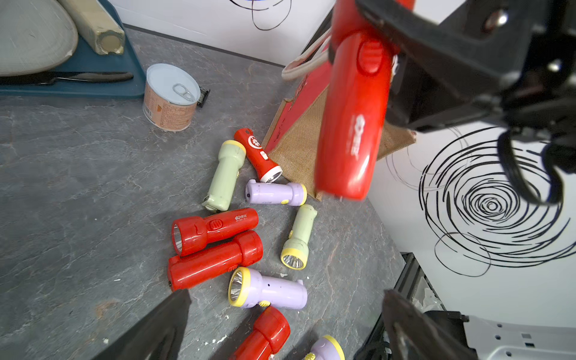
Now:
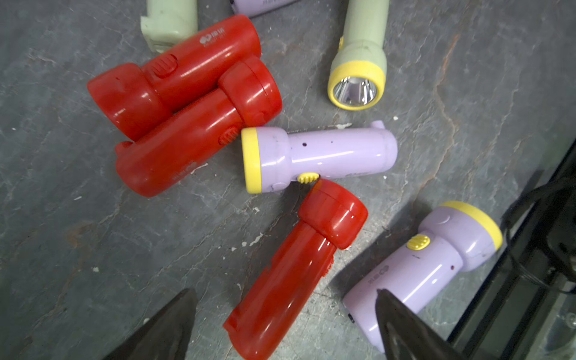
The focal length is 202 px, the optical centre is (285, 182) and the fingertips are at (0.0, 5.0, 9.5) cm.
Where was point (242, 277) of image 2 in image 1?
out of view
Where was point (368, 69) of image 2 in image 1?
[300, 255]
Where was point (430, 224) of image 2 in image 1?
[316, 347]
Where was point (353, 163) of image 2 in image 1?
[287, 301]
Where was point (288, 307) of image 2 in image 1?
out of view
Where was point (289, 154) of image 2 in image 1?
[261, 289]
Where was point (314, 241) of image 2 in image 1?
[261, 345]
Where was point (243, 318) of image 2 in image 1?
out of view
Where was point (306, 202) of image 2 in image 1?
[260, 319]
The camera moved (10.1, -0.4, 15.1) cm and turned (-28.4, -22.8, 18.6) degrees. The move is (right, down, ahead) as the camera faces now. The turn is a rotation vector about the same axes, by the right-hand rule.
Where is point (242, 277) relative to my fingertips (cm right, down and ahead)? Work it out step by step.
Same point in image 1: out of view, so can't triangulate
Depth by eye ≈ 16.2 cm
Right of the camera ≈ -3.5 cm
Down from the camera ≈ 7.2 cm
From the fingertips = (right, down, depth) − fingertips = (-3.5, 7.2, 16.2) − (0.0, 5.0, 9.5) = (-3.5, 2.2, 6.7) cm
Would the fingertips close on that exact spot? no
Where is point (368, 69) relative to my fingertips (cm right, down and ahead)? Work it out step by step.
Same point in image 1: (300, 255)
Lens distortion: small, but non-square pixels can throw off triangulation
Depth by eye ≈ 15.1 cm
Right of the camera ≈ 6.2 cm
Down from the camera ≈ -7.9 cm
From the fingertips = (right, down, depth) − fingertips = (6.2, -7.9, 15.1) − (0.0, 5.0, 9.5) = (6.2, -12.9, 5.6) cm
Would the fingertips close on that exact spot? no
